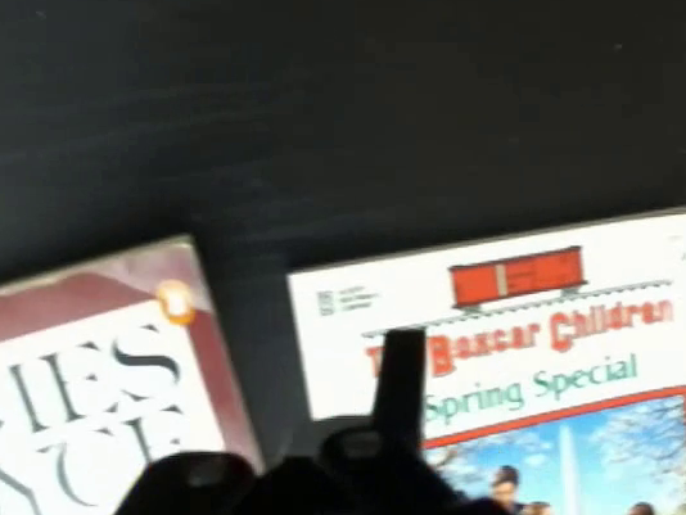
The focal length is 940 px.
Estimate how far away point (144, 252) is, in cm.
23.0
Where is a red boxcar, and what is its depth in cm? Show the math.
Location: (531, 274)
Endpoints: (453, 289), (583, 267)
Size in pixels = √((583 - 453)² + (289 - 267)²) = 132 px
True size ≈ 4.2 cm
Depth = focal length · true size / size in pixels = 940 · 4.2 / 132 = 29.9 cm
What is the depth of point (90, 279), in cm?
22.7
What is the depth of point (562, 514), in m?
0.30
